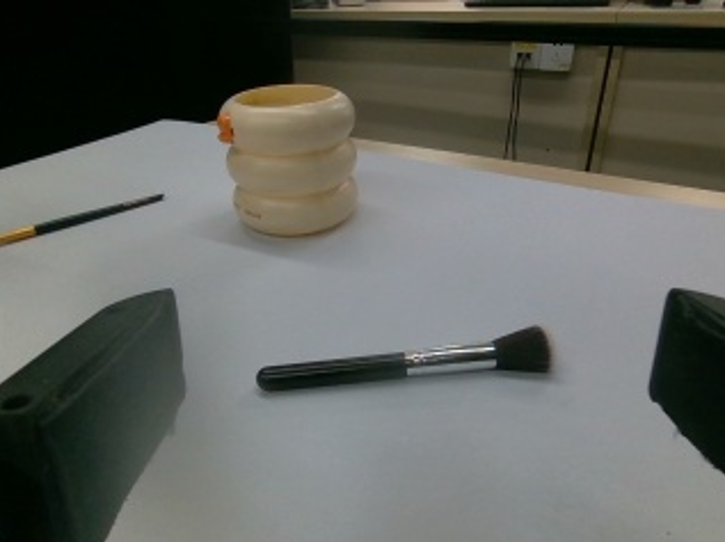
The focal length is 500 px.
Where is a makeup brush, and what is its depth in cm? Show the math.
Pixel: (520, 351)
Endpoints: (261, 369), (548, 349)
Size in the image = sqrt((548 - 261)**2 + (369 - 349)**2) = 288 px
True size ~ 14.4 cm
Depth = focal length * true size / size in the image = 500 * 14.4 / 288 = 25.0 cm
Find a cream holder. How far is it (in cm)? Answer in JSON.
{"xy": [282, 122], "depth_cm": 33.8}
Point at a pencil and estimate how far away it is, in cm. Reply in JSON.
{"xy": [60, 222], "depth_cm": 41.5}
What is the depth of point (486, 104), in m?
1.558
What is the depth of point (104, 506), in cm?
6.6
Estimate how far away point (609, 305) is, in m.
0.299
